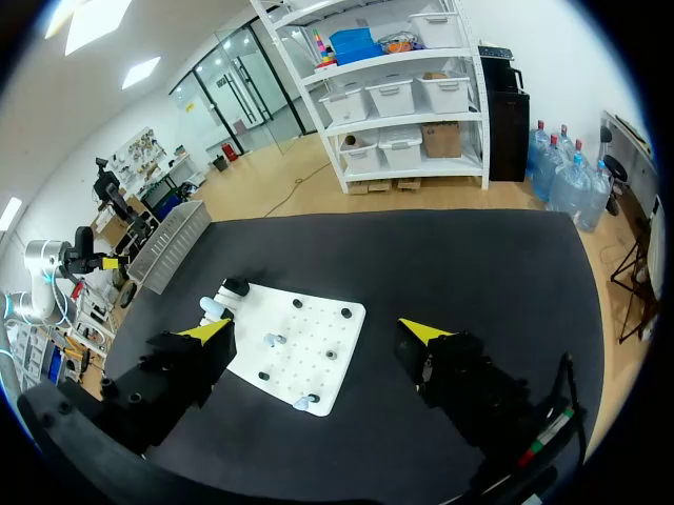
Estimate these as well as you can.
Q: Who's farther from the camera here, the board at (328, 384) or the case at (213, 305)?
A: case
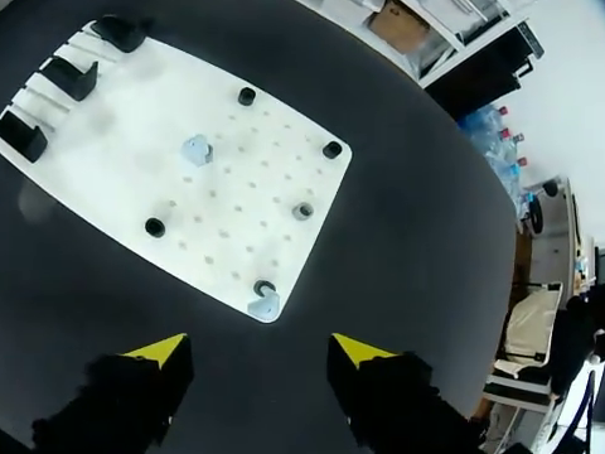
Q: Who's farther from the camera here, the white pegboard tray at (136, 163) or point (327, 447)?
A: point (327, 447)
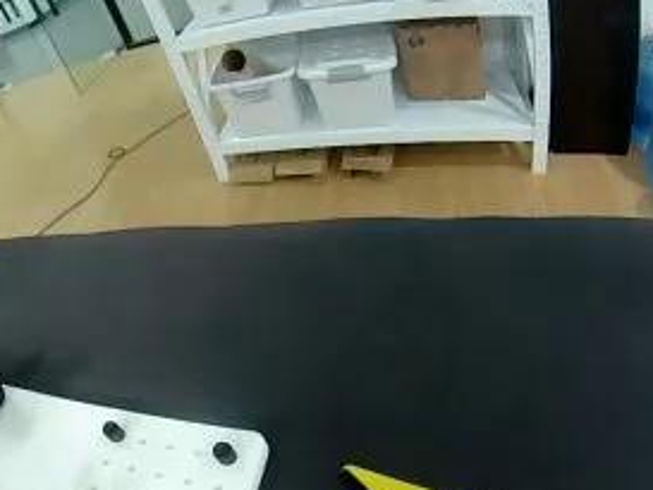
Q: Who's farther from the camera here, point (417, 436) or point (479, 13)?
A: point (479, 13)
